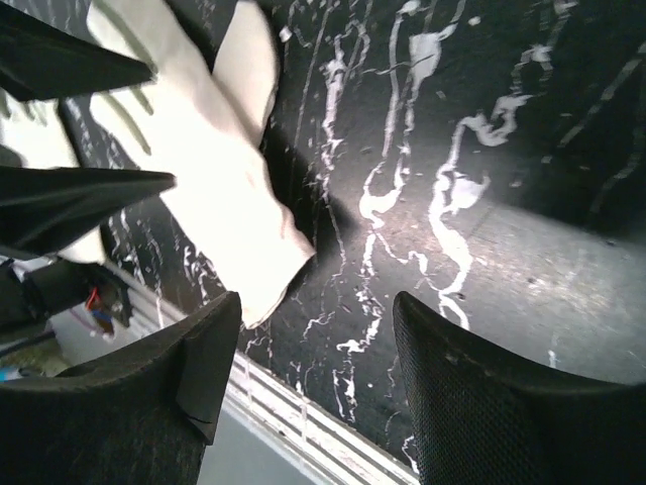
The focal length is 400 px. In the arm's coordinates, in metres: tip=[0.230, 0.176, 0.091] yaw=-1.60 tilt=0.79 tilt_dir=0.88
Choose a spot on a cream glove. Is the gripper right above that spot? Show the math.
Cream glove: pixel (176, 125)
Spot straight below the gripper: (411, 238)
Error right in the image ~ -0.173 m
Error up in the image ~ 0.044 m
Image right, in the arm's axes = (cos(yaw), sin(yaw)) = (cos(-1.60), sin(-1.60)) = (-0.029, -1.000)
Image up, in the arm's axes = (-sin(yaw), cos(yaw)) = (1.000, -0.029)
Move = error right * image right + error up * image up = -0.173 * (-0.029, -1.000) + 0.044 * (1.000, -0.029) = (0.049, 0.172) m
New position = tip + move = (0.230, 0.176) + (0.049, 0.172) = (0.279, 0.348) m
Distance to move = sqrt(0.049**2 + 0.172**2) = 0.179 m
Lined up (within 0.02 m)? 0.179 >= 0.02, so no
